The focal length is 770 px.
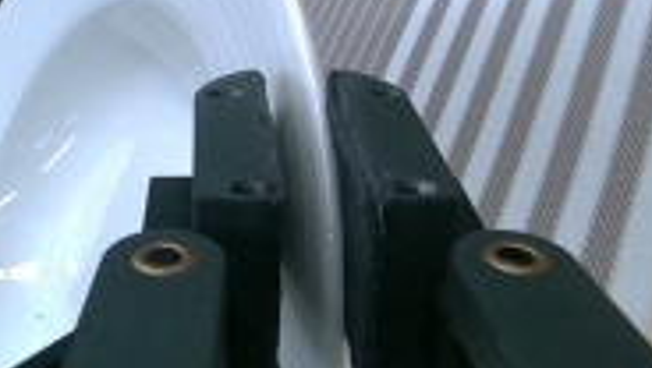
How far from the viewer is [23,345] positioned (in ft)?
0.705

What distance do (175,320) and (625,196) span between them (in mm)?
226

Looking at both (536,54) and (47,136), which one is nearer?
(47,136)

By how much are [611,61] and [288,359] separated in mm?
240

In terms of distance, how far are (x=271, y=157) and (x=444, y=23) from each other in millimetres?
303

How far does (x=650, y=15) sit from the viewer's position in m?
0.295

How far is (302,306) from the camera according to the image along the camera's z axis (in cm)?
8.9

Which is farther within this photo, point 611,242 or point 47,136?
point 611,242

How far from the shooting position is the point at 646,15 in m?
0.296

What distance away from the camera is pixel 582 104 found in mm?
293

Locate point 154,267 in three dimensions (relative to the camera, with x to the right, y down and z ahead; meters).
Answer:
(-0.016, 0.008, 0.070)

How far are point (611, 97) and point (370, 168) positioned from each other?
0.230 meters

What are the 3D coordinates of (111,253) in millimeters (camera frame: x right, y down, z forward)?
(-20, 6, 71)

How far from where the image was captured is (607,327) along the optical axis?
65 millimetres

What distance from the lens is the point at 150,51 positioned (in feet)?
0.614

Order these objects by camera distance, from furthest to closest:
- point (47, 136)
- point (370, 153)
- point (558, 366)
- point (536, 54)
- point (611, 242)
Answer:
1. point (536, 54)
2. point (611, 242)
3. point (47, 136)
4. point (370, 153)
5. point (558, 366)

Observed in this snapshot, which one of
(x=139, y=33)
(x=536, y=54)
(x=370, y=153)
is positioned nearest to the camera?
(x=370, y=153)

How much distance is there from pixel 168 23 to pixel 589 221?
0.521ft

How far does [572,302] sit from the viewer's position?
0.068 meters

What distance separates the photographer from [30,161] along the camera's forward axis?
0.221 meters

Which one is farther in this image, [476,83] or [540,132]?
[476,83]

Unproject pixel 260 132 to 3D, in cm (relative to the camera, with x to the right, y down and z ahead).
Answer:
(-0.8, -0.6, 8.9)

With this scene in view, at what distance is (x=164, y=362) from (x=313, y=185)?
35 mm
